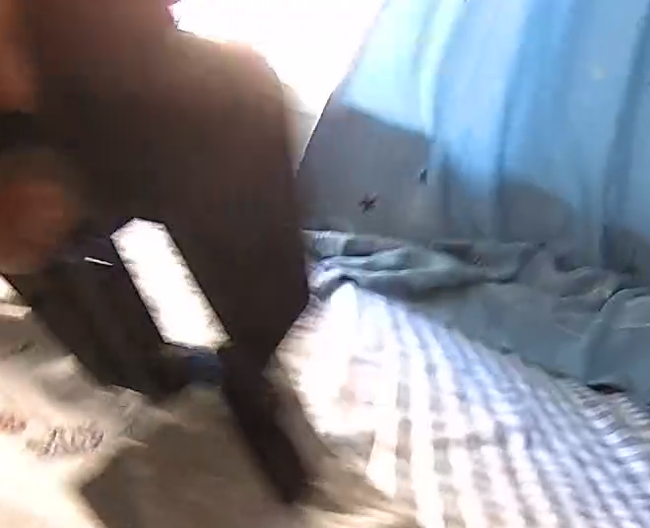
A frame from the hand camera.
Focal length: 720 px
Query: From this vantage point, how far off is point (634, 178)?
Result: I'd estimate 147.2 cm.
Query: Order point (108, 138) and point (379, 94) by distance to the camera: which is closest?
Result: Point (108, 138), I think.
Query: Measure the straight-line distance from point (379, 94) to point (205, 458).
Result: Roughly 134.8 cm.
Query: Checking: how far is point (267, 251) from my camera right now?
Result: 20.0 cm.
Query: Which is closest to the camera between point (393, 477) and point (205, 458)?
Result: The nearer one is point (205, 458).
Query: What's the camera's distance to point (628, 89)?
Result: Its depth is about 144.6 cm.
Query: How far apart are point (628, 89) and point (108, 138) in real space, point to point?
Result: Around 147.9 cm.
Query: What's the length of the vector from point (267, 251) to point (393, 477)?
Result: Just about 27.0 cm.
